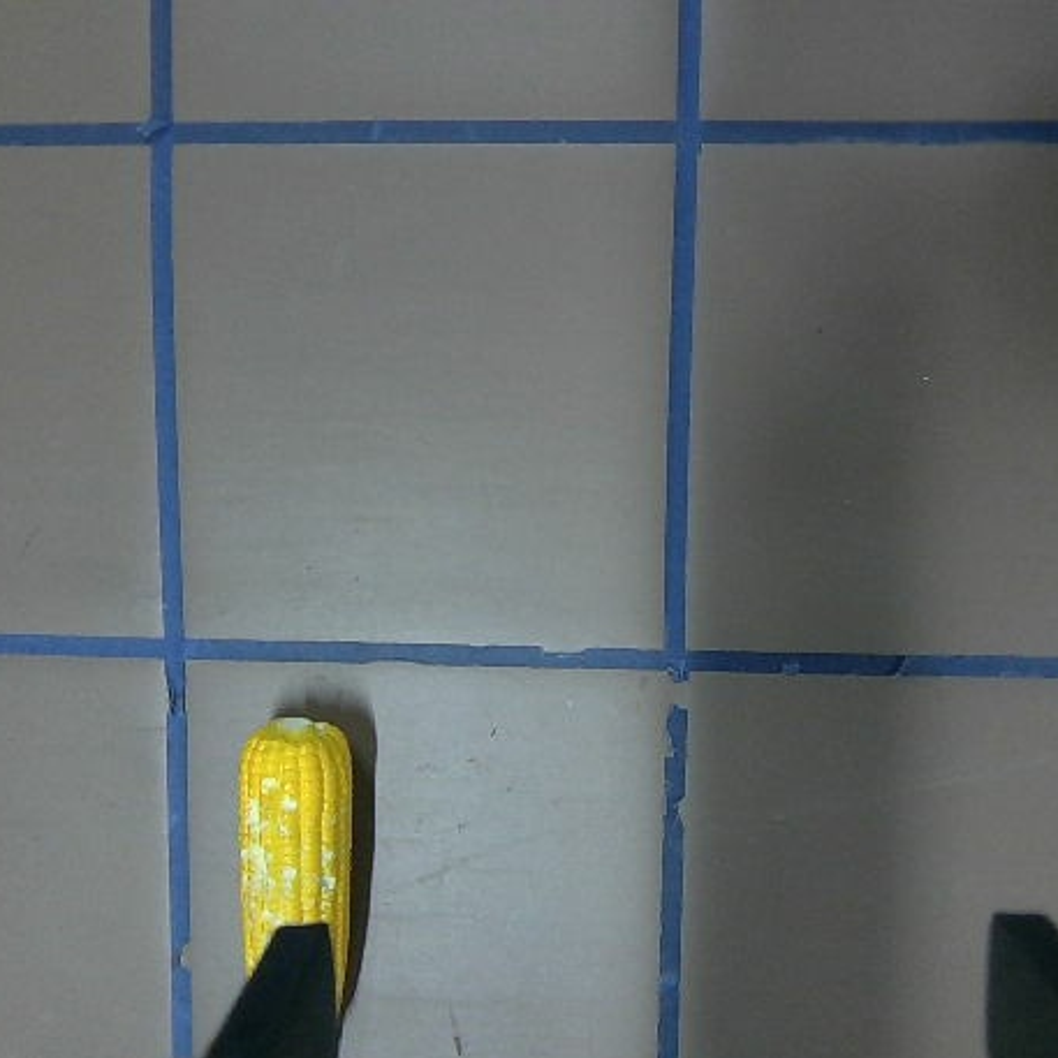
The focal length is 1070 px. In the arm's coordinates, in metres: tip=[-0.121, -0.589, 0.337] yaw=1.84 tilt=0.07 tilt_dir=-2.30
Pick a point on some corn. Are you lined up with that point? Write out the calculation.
Corn: pixel (295, 834)
Where the gripper would land: (631, 644)
Offset right in the image ≈ -0.149 m
Offset up in the image ≈ -0.075 m
Image right, in the arm's axes = (cos(yaw), sin(yaw)) = (cos(1.84), sin(1.84)) = (-0.266, 0.964)
Image up, in the arm's axes = (-sin(yaw), cos(yaw)) = (-0.964, -0.266)
Move = offset right * image right + offset up * image up = -0.149 * (-0.266, 0.964) + (-0.075) * (-0.964, -0.266) = (0.112, -0.124) m
Target = tip + move = (-0.121, -0.589) + (0.112, -0.124) = (-0.009, -0.713) m
Distance to move = sqrt(0.112^2 + (-0.124)^2) = 0.167 m
Lined up (within 0.02 m)? 0.167 >= 0.02, so no
